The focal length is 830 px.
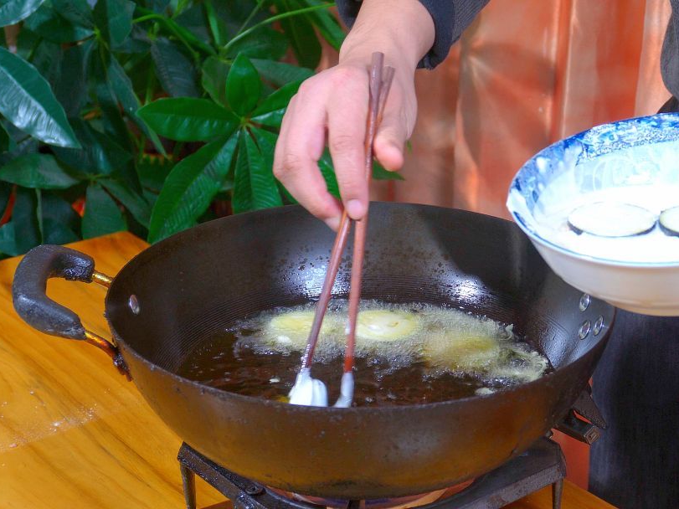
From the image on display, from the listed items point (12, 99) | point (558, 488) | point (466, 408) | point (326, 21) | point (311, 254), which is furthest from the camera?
point (326, 21)

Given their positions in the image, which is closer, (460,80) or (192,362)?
(192,362)

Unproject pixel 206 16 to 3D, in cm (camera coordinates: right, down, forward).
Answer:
(-31, -56, 194)

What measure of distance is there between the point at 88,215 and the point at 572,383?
1.38m

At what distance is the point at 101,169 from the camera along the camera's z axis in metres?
1.82

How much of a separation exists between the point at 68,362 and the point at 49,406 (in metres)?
0.11

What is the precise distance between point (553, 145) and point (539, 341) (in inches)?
9.8

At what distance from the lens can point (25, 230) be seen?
189 centimetres

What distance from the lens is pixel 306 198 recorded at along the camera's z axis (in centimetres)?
84

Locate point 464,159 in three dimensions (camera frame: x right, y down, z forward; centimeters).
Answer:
(25, -19, 166)

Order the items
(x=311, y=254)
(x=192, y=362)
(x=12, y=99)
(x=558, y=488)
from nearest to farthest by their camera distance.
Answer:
(x=558, y=488) → (x=192, y=362) → (x=311, y=254) → (x=12, y=99)

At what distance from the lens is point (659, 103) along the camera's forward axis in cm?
128

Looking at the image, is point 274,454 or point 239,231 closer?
point 274,454

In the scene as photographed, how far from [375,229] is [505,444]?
0.48m

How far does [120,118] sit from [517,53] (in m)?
0.90

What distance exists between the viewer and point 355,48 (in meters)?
0.96

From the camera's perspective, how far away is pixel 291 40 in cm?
193

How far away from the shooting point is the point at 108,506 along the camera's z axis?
90 cm

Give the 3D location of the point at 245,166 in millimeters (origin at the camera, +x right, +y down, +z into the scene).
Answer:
(-176, -166, 1564)

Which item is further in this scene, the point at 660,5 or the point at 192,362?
the point at 660,5

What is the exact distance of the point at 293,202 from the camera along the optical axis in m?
1.87

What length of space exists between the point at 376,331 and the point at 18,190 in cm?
124

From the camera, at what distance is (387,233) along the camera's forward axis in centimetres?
107
